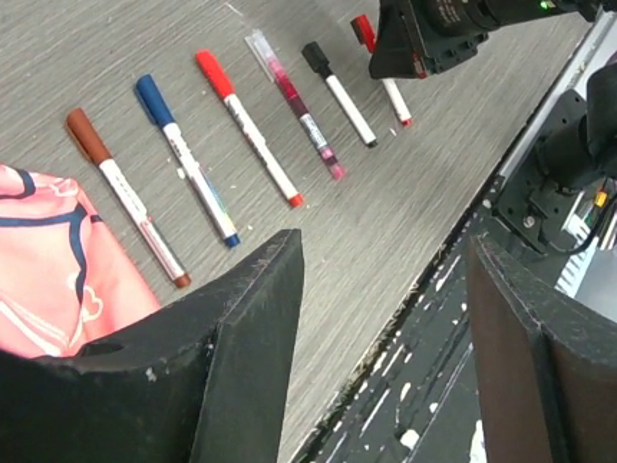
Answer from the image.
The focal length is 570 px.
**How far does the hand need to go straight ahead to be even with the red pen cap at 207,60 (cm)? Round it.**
27 cm

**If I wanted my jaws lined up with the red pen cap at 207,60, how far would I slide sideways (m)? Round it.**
left 0.14 m

